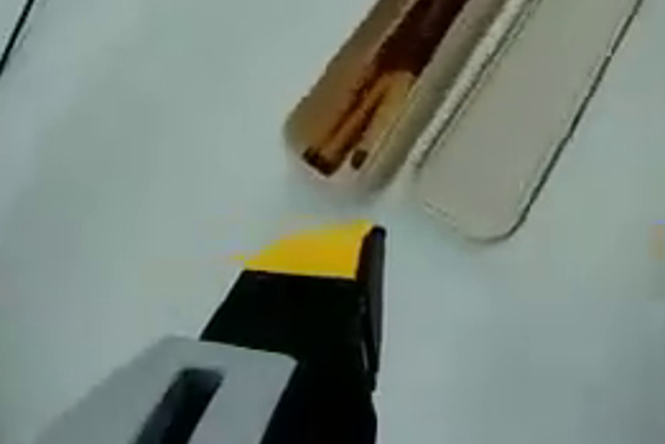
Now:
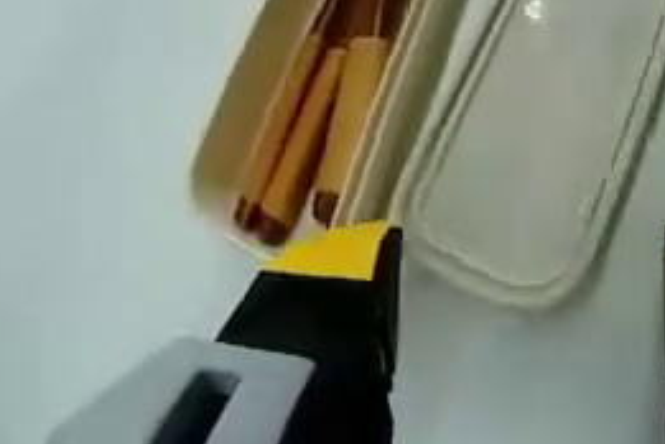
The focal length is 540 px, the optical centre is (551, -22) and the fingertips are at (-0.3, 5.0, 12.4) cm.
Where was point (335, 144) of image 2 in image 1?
[373, 128]
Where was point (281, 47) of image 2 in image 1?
[351, 67]
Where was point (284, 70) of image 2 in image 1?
[349, 80]
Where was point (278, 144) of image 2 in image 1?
[339, 121]
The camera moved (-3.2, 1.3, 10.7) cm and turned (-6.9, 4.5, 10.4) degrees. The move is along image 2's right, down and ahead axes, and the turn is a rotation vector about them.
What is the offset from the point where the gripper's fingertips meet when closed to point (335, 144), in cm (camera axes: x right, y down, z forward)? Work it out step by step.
Match in image 1: (373, 128)
Lens distortion: too large to triangulate
Depth by eye ~ 13.6 cm
Right of the camera ~ -6.0 cm
Down from the camera ~ 4.6 cm
From the fingertips = (right, down, depth) - fingertips = (-6.0, 4.6, 13.6) - (-0.3, 5.0, 12.4) = (-5.7, -0.4, 1.2) cm
Between the fingers? no
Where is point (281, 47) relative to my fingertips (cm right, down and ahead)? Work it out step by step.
Match in image 1: (351, 67)
Lens distortion: too large to triangulate
Depth by eye ~ 15.1 cm
Right of the camera ~ -8.3 cm
Down from the camera ~ 2.1 cm
From the fingertips = (right, down, depth) - fingertips = (-8.3, 2.1, 15.1) - (-0.3, 5.0, 12.4) = (-8.0, -2.9, 2.7) cm
Between the fingers? no
